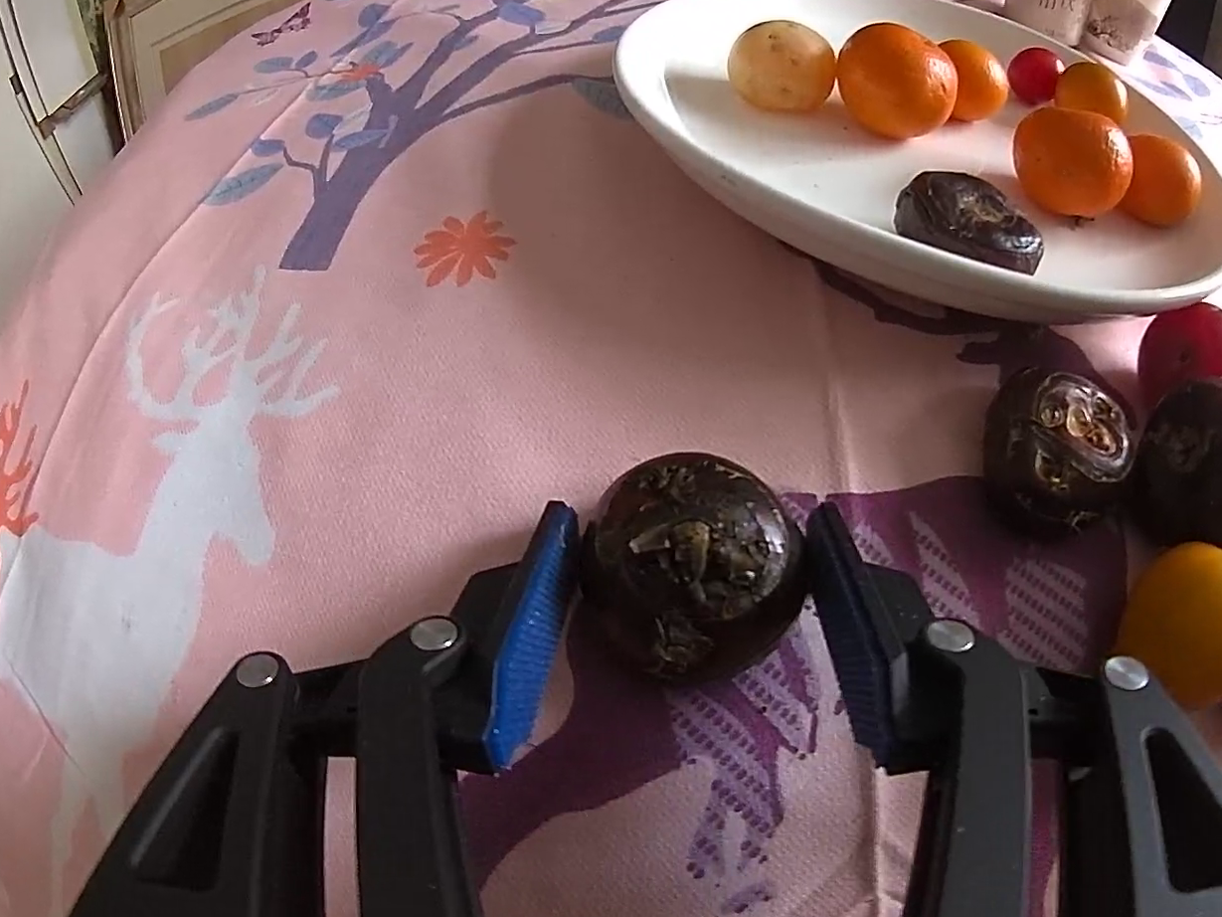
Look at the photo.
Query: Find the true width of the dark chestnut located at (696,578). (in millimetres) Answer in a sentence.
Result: The real-world width of the dark chestnut located at (696,578) is close to 39 millimetres.
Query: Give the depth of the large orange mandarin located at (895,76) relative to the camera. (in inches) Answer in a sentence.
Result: The distance between the lens and the large orange mandarin located at (895,76) is 7 inches.
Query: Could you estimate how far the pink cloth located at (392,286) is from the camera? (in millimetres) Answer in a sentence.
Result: The pink cloth located at (392,286) lies at roughly 170 millimetres from the camera.
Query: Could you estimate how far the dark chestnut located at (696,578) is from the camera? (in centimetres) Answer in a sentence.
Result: The dark chestnut located at (696,578) has a depth from the camera of 10 centimetres.
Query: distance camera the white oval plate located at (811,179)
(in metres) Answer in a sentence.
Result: From where the picture was taken, the white oval plate located at (811,179) is about 0.19 metres away.
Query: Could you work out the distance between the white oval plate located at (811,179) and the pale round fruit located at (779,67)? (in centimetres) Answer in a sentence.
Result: As the crow flies, the white oval plate located at (811,179) to the pale round fruit located at (779,67) is 5 centimetres.
